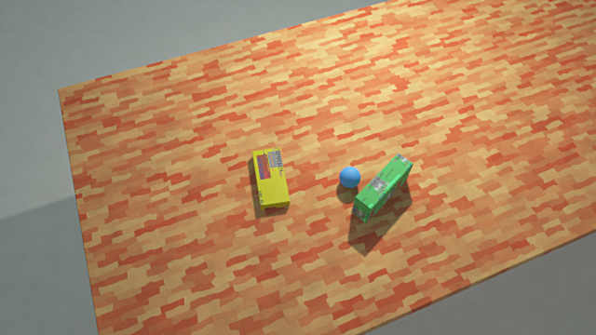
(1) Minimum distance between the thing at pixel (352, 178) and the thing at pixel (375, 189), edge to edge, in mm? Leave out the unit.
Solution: 24
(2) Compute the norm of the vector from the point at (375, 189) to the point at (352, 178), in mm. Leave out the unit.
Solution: 58
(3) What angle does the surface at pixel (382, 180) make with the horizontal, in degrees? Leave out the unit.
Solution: 0
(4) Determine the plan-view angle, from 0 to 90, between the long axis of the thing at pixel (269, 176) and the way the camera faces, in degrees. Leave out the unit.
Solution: 12
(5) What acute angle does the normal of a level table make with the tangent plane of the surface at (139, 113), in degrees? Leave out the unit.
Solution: 90
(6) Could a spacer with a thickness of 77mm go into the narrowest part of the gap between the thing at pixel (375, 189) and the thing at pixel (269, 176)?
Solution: Yes
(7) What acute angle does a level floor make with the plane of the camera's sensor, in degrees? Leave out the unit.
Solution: 32
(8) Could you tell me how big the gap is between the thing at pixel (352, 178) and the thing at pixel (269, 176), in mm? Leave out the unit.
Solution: 105
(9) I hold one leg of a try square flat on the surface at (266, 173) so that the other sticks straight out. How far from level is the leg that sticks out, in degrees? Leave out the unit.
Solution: 90
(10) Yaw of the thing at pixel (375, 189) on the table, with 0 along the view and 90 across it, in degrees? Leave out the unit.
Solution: 41
